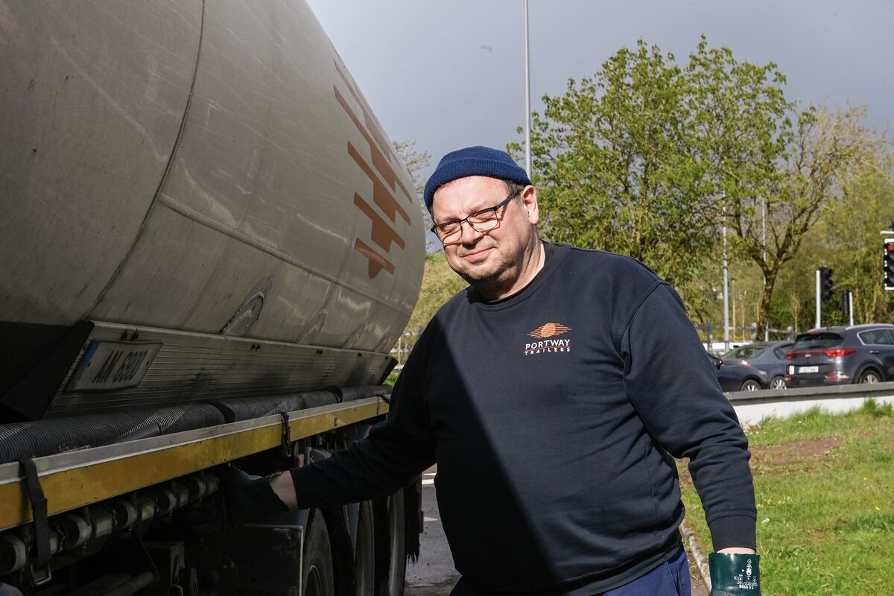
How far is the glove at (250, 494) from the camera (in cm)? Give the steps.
Edge pixels: (226, 508), (289, 508)
Real span ≈ 13.1 cm
Span in pixels = 289 - 226 = 63 px
Focal length ≈ 1540 px
Depth = focal length · real span / span in pixels = 1540 · 13.1 / 63 = 320.2 cm
